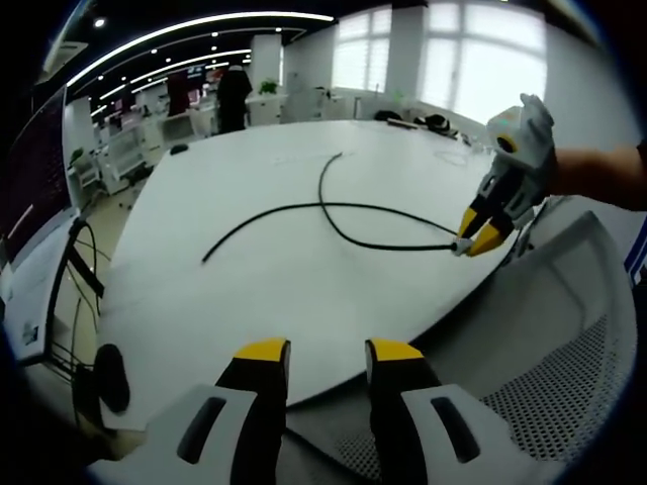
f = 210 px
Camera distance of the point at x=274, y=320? 0.247 meters
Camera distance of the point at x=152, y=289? 0.254 meters
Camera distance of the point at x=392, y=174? 0.583 meters
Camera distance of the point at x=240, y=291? 0.274 meters
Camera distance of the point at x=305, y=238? 0.359 meters
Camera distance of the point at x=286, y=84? 4.260 meters
